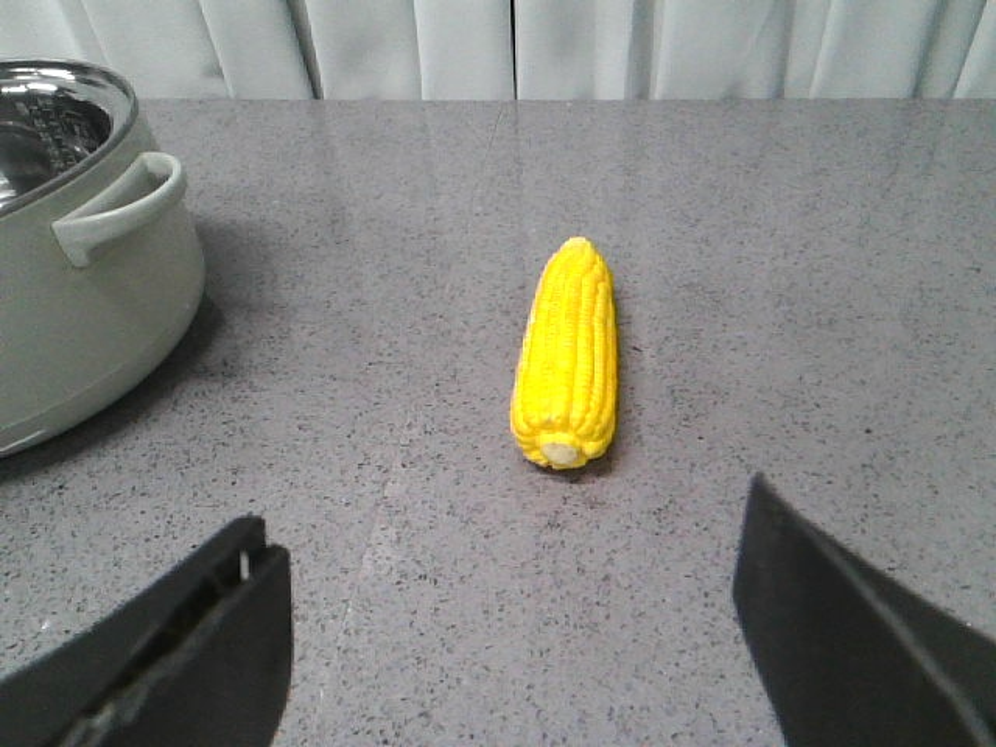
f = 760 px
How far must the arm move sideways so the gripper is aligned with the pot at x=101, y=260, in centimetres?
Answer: Left by 19.4 centimetres
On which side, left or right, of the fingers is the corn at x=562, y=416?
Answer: Right
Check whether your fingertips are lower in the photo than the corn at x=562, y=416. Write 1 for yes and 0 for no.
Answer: 1
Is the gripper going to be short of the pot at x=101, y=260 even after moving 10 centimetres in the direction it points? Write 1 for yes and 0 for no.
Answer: 1
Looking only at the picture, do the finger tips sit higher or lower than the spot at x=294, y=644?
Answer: Higher
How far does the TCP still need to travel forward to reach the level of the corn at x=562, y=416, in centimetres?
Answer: 22.2 centimetres
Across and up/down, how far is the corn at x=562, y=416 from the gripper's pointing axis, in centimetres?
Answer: Right by 2.7 centimetres, down by 7.9 centimetres
